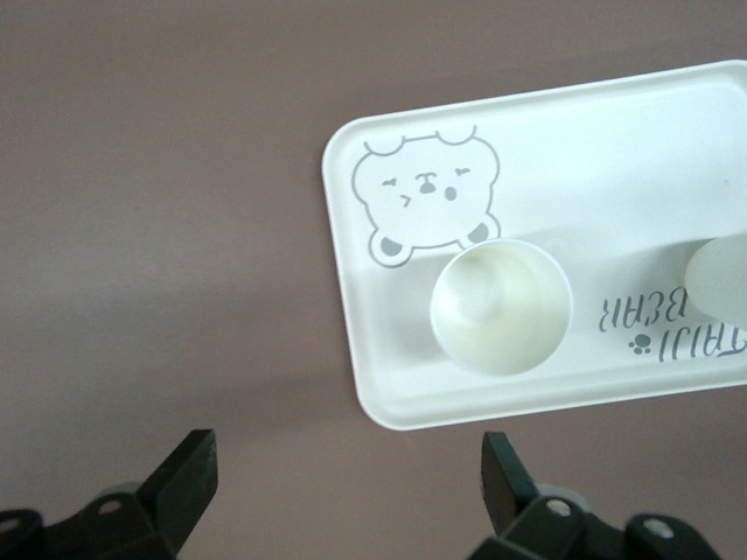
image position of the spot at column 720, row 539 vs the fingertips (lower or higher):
lower
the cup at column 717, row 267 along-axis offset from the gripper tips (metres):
0.13
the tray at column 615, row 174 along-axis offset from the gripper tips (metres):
0.16
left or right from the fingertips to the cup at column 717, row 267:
right
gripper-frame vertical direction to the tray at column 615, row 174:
up
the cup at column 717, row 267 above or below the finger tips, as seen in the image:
above
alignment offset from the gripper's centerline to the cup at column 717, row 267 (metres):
right 0.23, up 0.06
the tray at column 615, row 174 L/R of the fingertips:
right
